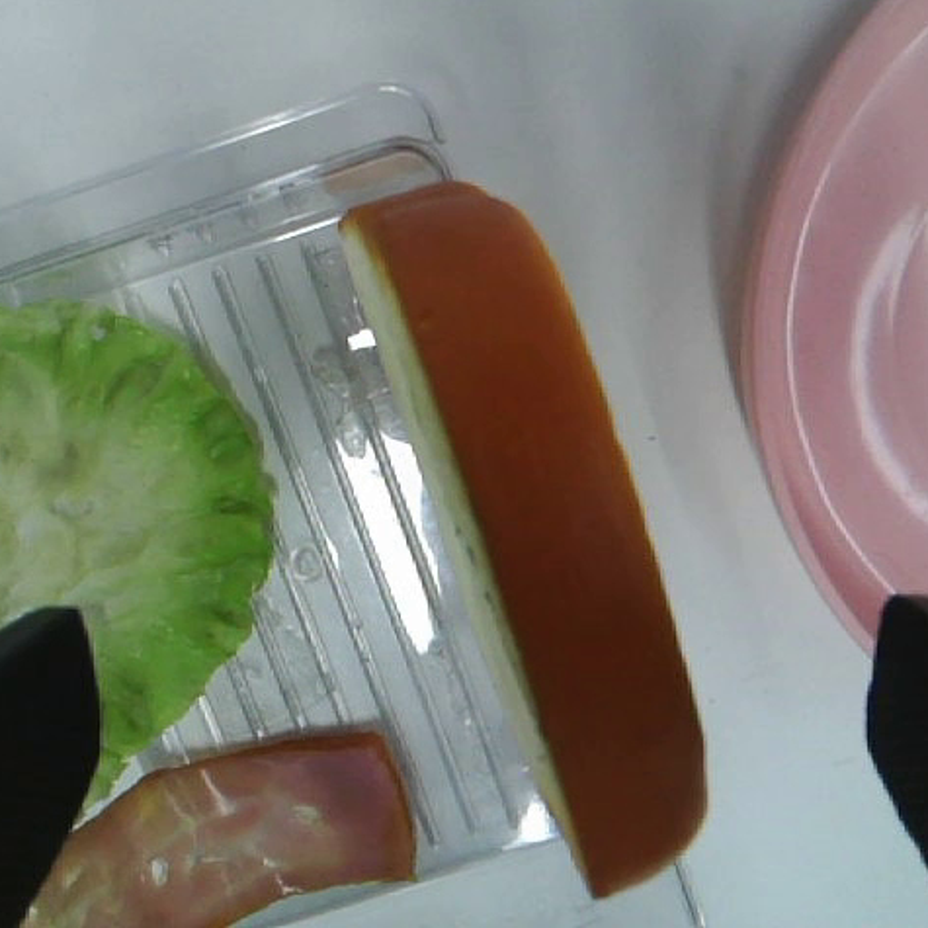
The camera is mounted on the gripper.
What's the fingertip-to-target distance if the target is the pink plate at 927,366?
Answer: 166 millimeters
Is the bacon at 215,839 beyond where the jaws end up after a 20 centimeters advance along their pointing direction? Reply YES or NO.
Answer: NO
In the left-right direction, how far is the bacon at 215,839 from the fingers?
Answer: 68 millimeters left
